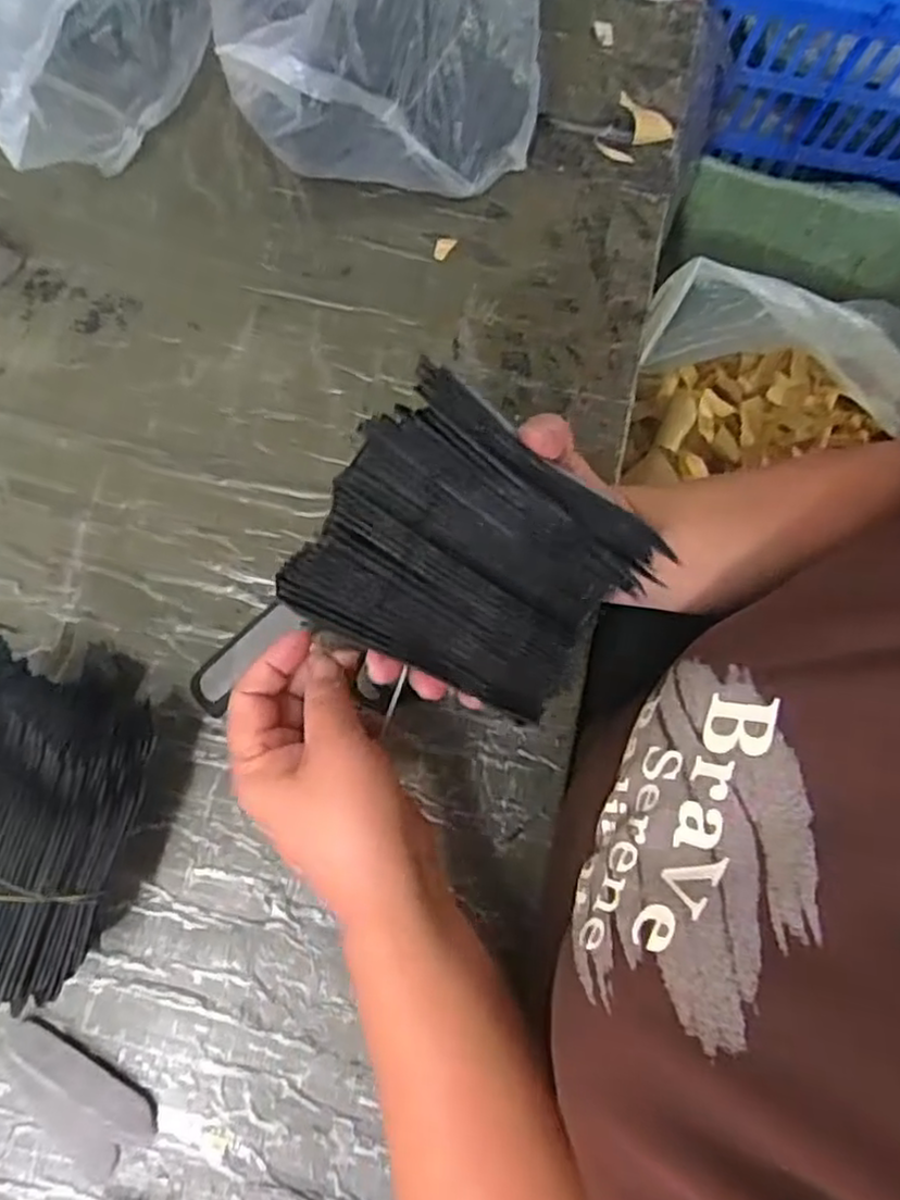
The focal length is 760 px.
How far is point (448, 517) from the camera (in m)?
0.304
